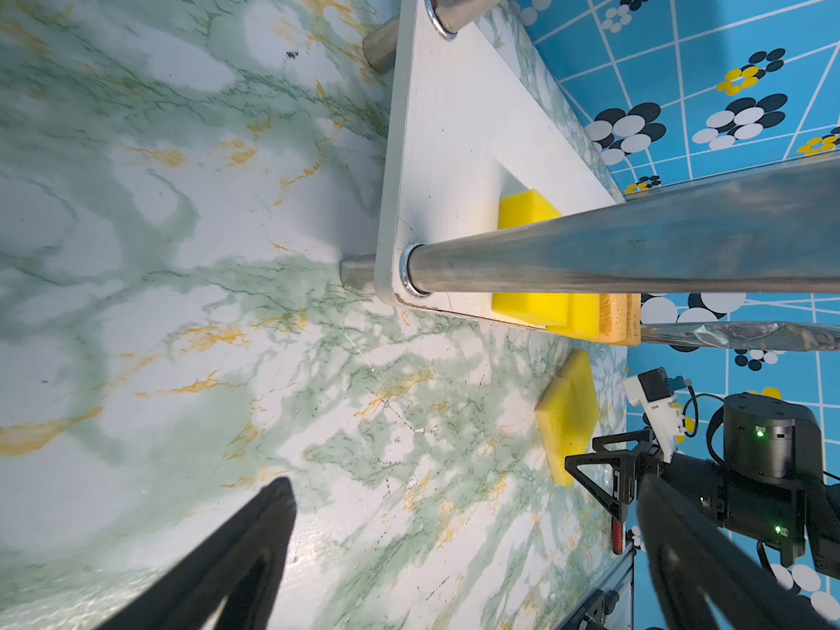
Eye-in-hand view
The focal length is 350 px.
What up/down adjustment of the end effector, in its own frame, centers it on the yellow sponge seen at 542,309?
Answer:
You'd move 0.039m down.
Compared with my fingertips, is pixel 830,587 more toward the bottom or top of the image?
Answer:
Pixel 830,587 is nearer the bottom of the image than the fingertips.
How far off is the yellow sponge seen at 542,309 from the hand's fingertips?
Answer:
Looks like 0.180m.
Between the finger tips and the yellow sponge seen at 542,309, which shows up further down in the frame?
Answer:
In the frame, the finger tips appear further down.
